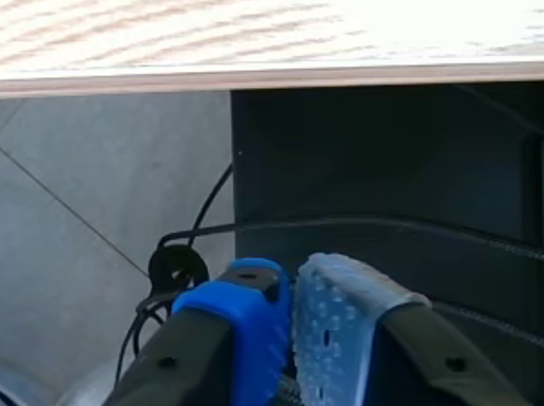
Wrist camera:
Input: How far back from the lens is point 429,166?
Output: ~37.9 cm
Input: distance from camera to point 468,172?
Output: ~37.9 cm
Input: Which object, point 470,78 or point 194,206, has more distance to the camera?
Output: point 194,206
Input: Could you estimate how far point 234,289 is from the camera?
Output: ~11.1 cm
